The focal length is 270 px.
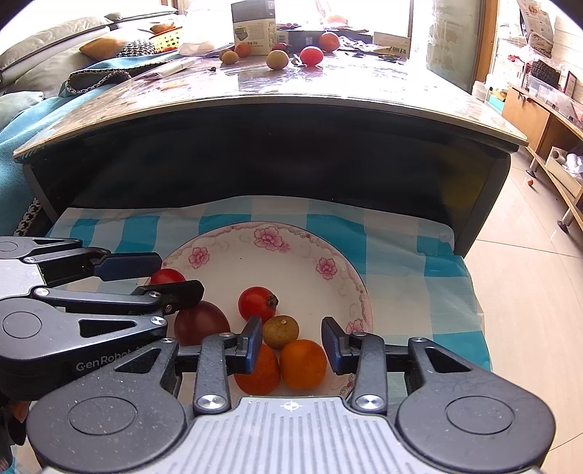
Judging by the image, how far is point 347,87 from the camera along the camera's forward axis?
187 millimetres

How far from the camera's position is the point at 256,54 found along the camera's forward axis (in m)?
0.410

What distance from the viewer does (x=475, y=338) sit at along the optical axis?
0.606 feet

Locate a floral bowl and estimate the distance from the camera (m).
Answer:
(291, 255), 0.232 m

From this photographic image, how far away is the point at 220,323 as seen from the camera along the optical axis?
0.573ft

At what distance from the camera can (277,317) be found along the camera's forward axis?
18.8 centimetres

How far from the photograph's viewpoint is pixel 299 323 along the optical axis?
203 mm

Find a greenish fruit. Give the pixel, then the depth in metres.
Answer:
(277, 59), 0.244 metres

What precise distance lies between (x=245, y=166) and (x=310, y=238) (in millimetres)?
91

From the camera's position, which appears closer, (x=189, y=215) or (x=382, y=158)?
(x=382, y=158)

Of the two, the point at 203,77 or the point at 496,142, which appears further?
the point at 203,77

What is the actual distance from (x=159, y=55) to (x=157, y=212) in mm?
921

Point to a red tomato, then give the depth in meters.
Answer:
(311, 55), 0.264 meters

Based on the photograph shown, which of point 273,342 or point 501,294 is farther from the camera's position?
point 501,294

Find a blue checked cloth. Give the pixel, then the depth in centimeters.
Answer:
[400,255], 23.1 centimeters

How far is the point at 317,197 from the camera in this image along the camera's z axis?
25.9cm

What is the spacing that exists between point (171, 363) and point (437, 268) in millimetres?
231

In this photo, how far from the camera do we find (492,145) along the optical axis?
16.4 cm

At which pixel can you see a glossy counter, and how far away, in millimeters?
[364, 91], 180 millimeters

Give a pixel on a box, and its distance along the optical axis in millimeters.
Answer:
[254, 28], 371 millimeters

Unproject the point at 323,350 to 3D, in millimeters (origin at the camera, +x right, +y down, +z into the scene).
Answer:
(20, 61, 168)

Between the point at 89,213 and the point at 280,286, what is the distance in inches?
12.19

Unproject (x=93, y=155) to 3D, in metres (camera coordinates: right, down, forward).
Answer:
(-0.229, -0.117, 0.232)
